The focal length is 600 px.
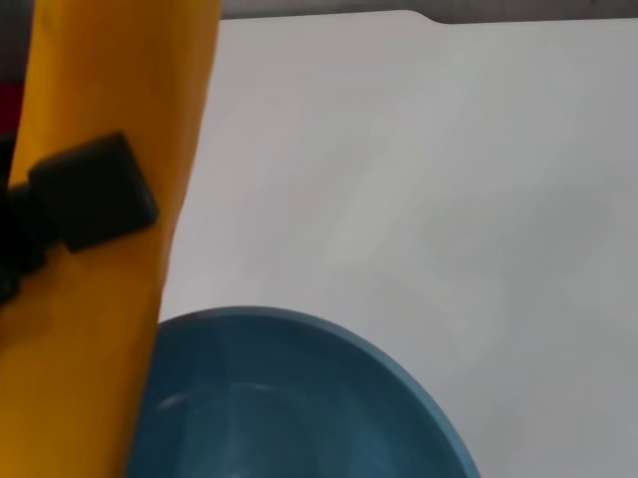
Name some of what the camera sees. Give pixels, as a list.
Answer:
- bowl [300, 399]
- banana [85, 349]

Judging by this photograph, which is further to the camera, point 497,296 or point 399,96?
point 399,96

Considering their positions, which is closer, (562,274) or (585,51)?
(562,274)

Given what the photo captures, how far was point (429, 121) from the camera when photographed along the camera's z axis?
1.397 feet

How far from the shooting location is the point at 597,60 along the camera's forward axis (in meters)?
0.410

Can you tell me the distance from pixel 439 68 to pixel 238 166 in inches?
6.66

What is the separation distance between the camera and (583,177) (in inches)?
14.03

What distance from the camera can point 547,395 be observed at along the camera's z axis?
302mm

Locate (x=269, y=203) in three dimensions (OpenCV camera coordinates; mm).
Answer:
(-40, -26, 426)

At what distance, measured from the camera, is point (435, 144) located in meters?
0.411

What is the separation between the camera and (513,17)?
0.509m

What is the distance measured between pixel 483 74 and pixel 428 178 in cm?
10.2

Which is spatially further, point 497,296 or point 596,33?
point 596,33

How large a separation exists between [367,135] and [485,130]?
0.084 m

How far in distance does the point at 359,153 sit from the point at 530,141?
115 mm

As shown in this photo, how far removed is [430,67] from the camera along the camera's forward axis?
1.520ft

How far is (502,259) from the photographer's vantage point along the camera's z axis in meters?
0.344

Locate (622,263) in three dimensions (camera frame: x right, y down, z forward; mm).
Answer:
(155, 12, 319)
